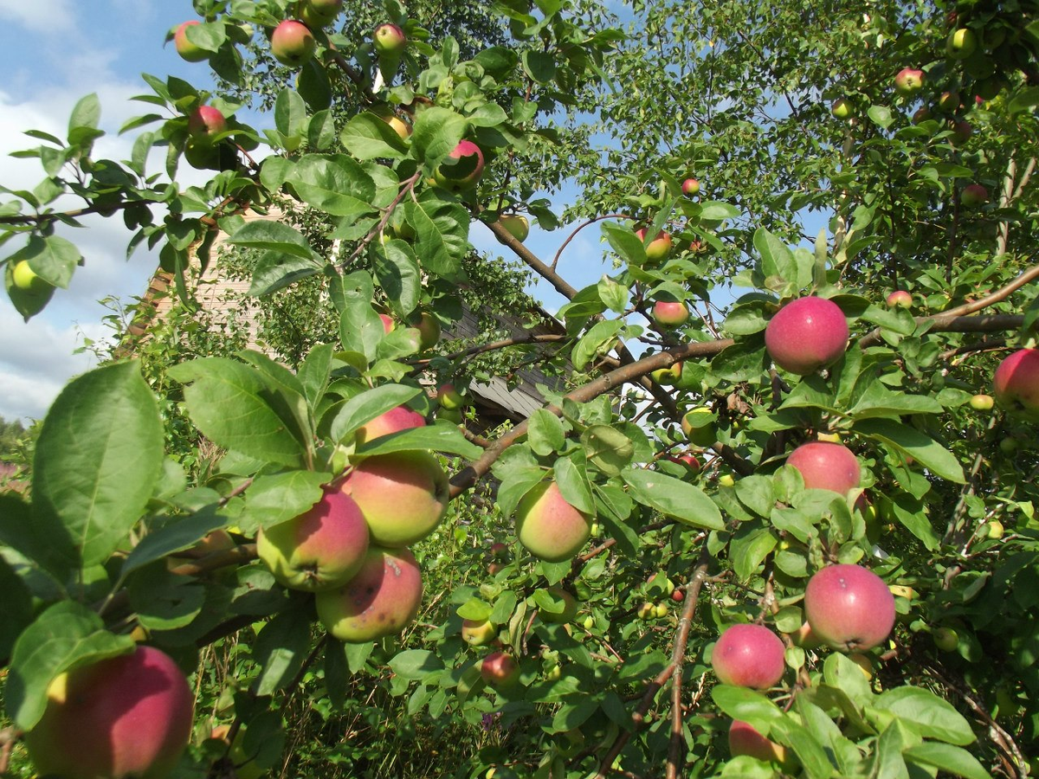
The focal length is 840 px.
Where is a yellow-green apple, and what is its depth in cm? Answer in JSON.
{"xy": [317, 544], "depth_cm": 43.4}
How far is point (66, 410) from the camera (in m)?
0.372
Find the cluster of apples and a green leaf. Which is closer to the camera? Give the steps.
Cluster of apples: pixel (364, 537), depth ~ 46.1 cm
Green leaf: pixel (99, 459), depth ~ 38.0 cm
Depths: 38.0 < 46.1
Answer: green leaf
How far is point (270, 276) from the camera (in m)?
0.659
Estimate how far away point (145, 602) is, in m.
0.390
